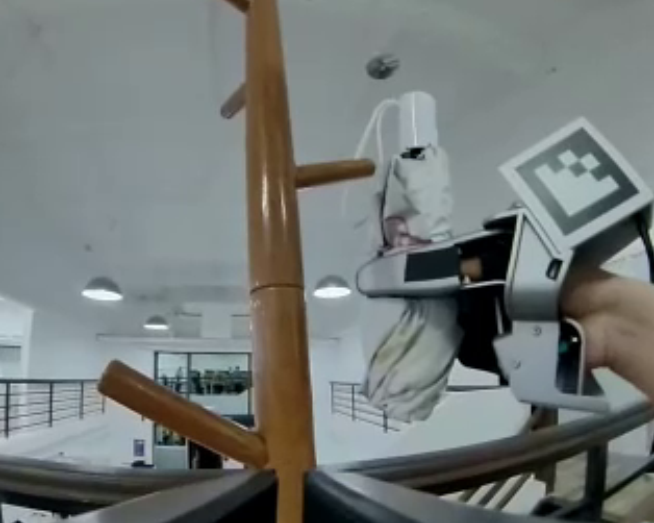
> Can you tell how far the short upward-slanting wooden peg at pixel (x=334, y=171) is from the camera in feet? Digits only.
0.8
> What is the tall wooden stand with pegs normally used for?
Hanging coats and hats
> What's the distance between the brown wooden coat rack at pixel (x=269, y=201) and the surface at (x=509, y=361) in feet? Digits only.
0.6
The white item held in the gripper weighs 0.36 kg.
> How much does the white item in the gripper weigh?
The white item in the gripper weighs 0.36 kg.
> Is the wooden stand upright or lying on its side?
Upright
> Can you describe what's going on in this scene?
A hand-held gripper with a black and white square marker is holding a white fabric bundle beside a tall brown wooden stand with pegs. Behind it is a bright indoor space with a white ceiling, hanging lamps and dark railings.
